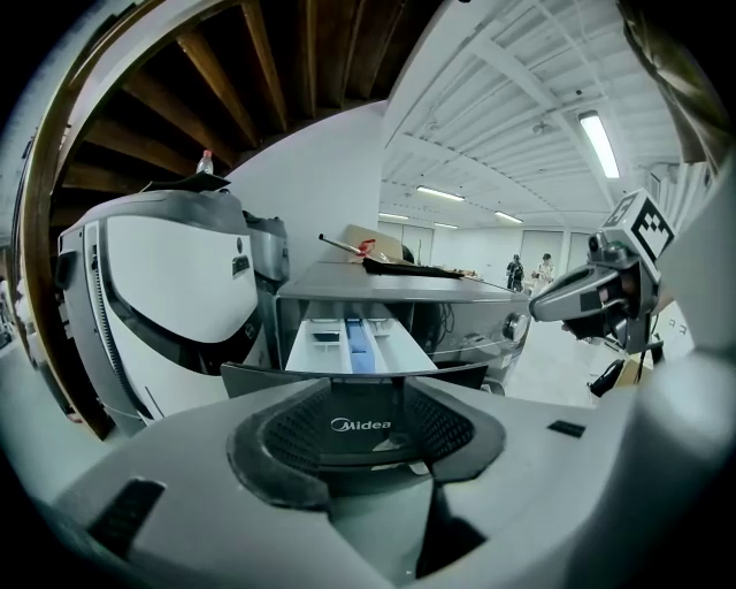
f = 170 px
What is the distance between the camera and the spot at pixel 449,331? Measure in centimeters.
Around 27.6 cm.
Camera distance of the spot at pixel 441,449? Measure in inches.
Around 2.4 in.
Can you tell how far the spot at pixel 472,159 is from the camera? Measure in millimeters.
The depth is 2064 mm.
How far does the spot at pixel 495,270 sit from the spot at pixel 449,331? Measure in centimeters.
618.8 cm
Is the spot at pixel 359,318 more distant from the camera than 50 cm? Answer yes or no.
no
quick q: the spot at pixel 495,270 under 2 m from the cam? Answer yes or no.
no
